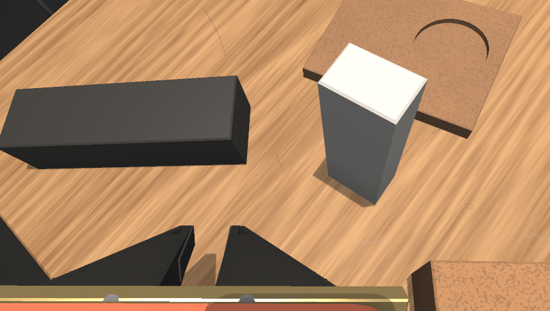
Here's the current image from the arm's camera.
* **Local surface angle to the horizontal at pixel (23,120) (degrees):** 0
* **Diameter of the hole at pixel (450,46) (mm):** 39
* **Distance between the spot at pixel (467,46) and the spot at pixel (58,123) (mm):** 229
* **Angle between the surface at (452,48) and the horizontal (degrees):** 0
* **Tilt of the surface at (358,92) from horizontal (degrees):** 0
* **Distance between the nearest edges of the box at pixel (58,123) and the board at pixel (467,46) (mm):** 37
